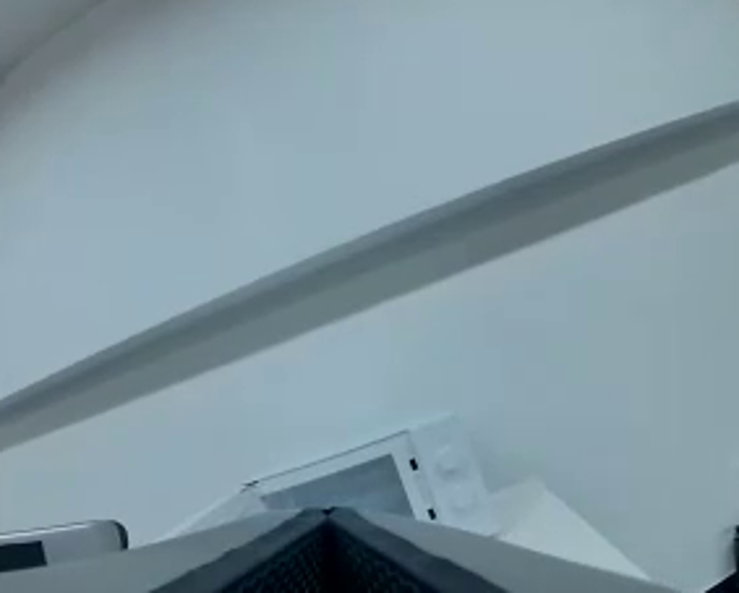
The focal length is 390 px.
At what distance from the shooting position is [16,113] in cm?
131.8

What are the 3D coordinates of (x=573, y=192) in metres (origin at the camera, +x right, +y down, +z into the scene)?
(0.621, -0.320, 1.130)

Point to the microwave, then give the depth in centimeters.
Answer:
(379,474), 97.4 centimeters

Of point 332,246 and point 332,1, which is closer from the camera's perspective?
point 332,246

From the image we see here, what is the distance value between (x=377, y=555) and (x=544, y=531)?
0.710 m

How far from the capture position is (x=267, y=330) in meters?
1.171

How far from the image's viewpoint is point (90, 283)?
1.103m

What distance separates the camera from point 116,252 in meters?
1.110

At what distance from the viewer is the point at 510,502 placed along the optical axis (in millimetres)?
789

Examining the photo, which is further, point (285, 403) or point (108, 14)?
point (108, 14)

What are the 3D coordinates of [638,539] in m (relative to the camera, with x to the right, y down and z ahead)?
(0.795, 0.689, 0.921)

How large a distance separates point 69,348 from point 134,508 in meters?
0.593

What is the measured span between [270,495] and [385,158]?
885mm

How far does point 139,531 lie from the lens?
1101 mm

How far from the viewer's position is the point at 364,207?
1.039 metres

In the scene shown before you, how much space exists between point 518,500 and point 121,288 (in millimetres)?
1233

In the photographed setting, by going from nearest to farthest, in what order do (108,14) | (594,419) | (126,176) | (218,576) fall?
(218,576) < (594,419) < (126,176) < (108,14)

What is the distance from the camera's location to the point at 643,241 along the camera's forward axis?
1.078m
